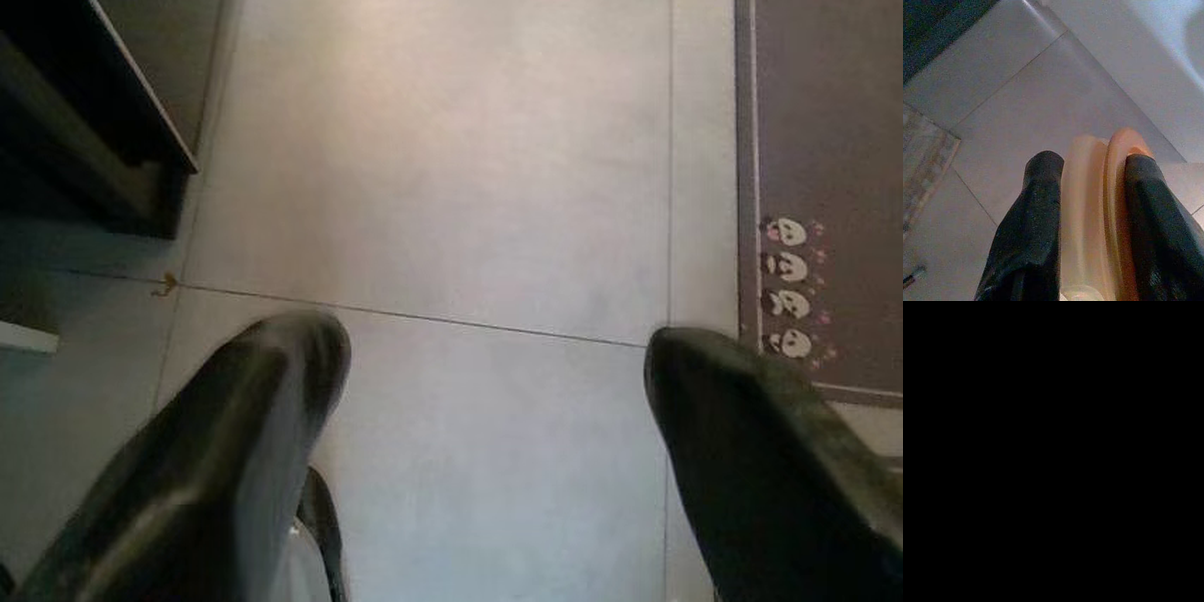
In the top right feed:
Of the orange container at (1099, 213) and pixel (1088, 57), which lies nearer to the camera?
the orange container at (1099, 213)

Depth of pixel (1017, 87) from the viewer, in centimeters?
72.6 centimeters

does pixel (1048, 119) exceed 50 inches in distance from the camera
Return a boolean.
false

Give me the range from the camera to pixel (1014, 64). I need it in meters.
0.732 meters

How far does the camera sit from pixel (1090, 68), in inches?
27.0 inches

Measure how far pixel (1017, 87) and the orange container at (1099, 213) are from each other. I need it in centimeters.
69.0 centimeters

